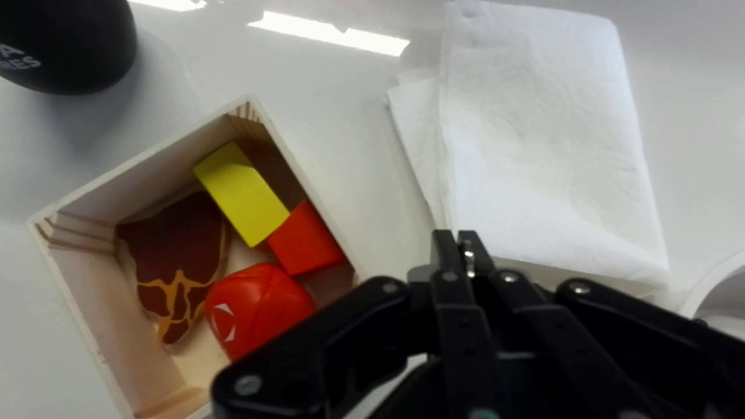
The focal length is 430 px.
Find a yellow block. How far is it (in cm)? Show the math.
Pixel: (252, 207)
Opposite edges: (211, 154), (271, 232)
Span in pixels = √((271 − 211)² + (232 − 154)²) = 98 px
True span ≈ 5.9 cm
Depth = focal length × true span ÷ span in pixels = 430 × 5.9 ÷ 98 = 25.9 cm
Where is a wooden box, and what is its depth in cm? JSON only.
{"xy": [159, 377], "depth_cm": 23.5}
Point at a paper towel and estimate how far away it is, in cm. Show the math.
Pixel: (518, 125)
Opposite edges: (415, 173), (638, 125)
Span in pixels = √((638 − 415)² + (173 − 125)²) = 228 px
True span ≈ 14.8 cm
Depth = focal length × true span ÷ span in pixels = 430 × 14.8 ÷ 228 = 27.9 cm
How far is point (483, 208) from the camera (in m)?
0.240
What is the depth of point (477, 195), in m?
0.245
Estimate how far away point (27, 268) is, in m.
0.271
